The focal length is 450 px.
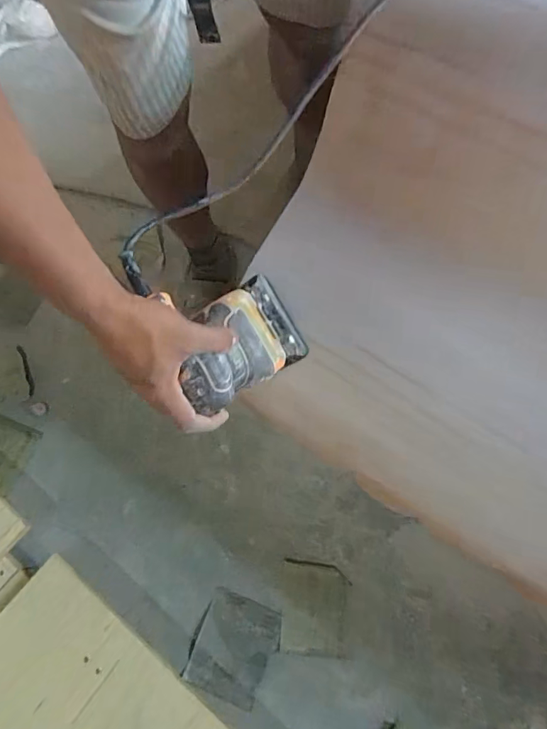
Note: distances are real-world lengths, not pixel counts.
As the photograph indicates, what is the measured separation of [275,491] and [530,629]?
1.462 feet

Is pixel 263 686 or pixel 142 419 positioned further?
pixel 142 419

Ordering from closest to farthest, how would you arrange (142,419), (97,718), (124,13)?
(124,13)
(97,718)
(142,419)

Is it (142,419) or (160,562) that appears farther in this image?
(142,419)

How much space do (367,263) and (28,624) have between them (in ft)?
2.159

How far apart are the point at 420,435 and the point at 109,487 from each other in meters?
0.563

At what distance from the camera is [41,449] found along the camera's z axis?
2.672 ft

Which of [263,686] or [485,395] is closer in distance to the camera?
[485,395]

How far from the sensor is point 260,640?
701 mm

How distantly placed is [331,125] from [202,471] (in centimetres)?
59.1

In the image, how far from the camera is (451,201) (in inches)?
17.31

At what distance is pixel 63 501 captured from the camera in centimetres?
77.0

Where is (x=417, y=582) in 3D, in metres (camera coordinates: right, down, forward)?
(0.231, 0.349, 0.718)

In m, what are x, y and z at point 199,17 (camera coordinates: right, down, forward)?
(-0.081, -0.381, 0.492)

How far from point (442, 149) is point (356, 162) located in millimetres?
81

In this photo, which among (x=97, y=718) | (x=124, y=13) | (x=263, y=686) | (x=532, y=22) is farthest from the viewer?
(x=263, y=686)

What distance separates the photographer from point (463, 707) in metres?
0.671

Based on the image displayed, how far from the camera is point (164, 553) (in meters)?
0.746

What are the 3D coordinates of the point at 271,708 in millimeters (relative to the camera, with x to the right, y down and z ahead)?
(-2, 507, 660)

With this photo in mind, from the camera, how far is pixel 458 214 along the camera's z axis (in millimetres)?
440

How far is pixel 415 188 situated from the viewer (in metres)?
0.446

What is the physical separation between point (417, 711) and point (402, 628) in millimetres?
109

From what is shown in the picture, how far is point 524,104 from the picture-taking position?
1.316 ft
